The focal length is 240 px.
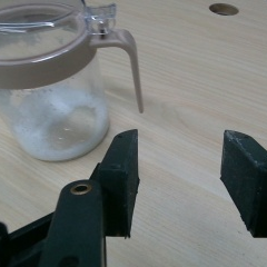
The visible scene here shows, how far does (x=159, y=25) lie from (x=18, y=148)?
0.837 ft

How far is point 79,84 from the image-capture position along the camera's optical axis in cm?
16.4

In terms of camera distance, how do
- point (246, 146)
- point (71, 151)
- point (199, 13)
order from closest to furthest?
point (246, 146) → point (71, 151) → point (199, 13)

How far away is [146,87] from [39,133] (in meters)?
0.125

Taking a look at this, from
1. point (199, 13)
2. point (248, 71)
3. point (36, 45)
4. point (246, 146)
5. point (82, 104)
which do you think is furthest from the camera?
point (199, 13)

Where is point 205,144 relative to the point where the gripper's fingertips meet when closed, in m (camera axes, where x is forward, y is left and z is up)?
(0.096, -0.042, -0.003)

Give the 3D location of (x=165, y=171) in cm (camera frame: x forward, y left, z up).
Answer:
(19.1, -2.5, -3.0)

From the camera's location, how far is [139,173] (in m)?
0.190

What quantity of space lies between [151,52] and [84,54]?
0.167 m

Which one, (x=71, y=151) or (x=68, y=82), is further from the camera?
(x=71, y=151)

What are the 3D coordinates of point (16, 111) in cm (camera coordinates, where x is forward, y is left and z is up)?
(16.5, 7.5, 1.4)

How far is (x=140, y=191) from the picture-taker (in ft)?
0.592

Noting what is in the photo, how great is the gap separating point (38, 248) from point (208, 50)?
0.987ft

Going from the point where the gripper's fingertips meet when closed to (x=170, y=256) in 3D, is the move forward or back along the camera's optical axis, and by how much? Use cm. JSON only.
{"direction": "forward", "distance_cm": 3.9}

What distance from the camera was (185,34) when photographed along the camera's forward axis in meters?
0.332

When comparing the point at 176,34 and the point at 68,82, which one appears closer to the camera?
the point at 68,82

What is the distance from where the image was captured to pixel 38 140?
0.183 meters

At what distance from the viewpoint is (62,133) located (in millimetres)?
182

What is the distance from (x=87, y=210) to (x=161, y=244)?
112 mm

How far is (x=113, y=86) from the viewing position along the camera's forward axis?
0.263 m

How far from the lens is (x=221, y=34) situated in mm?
330

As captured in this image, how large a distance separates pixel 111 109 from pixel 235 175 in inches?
6.72

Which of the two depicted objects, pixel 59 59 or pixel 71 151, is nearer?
pixel 59 59

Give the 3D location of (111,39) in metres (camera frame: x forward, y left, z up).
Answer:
(0.157, 0.013, 0.060)

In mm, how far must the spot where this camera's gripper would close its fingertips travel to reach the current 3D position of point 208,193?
84

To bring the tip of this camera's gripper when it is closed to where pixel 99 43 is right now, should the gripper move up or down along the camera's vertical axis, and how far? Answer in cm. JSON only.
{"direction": "up", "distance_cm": 6.3}

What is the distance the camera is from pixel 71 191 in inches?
2.73
